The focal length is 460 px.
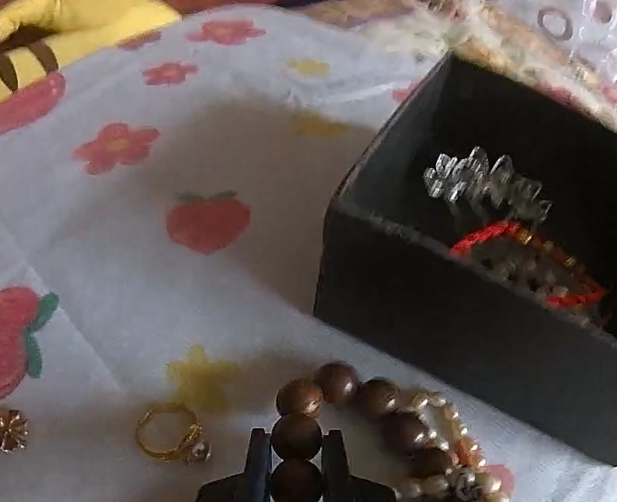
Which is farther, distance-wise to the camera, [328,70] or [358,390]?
[328,70]

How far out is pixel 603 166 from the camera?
0.593ft

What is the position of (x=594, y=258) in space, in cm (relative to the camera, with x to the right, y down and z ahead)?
(13.5, -0.2, 19.0)

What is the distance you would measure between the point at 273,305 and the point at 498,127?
0.13 metres

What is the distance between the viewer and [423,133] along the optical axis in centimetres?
20.4

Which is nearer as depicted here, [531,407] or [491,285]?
[491,285]

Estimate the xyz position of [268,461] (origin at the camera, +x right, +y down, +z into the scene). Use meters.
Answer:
(-0.009, 0.050, 0.102)

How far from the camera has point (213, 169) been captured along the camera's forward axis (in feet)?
0.70

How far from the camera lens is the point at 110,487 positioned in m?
0.12

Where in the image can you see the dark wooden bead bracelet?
[352, 417]

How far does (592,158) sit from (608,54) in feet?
6.05

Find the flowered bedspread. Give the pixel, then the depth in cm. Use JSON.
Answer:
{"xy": [73, 243], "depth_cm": 18.0}

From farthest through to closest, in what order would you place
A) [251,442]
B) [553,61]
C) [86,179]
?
[553,61] → [86,179] → [251,442]

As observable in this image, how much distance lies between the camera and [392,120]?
14.7cm

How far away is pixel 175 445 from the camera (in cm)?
12.9

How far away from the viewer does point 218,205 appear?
7.78 inches

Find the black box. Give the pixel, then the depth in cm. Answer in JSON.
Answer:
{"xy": [516, 304], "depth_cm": 10.8}

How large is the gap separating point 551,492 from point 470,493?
4.3 centimetres

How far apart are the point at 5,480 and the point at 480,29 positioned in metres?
1.20

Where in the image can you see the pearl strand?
(465,487)

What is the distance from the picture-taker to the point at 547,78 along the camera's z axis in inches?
37.20
